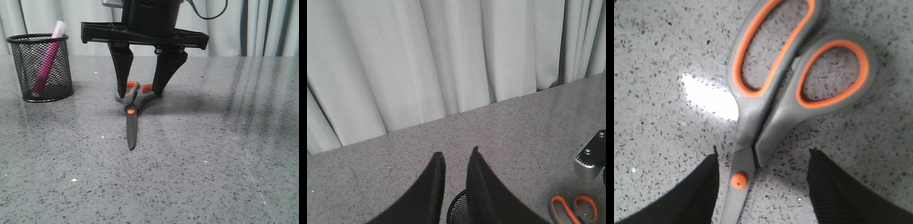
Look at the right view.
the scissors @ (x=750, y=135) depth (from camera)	13.4 centimetres
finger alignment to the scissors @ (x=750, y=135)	0.9 centimetres to the left, 0.8 centimetres up
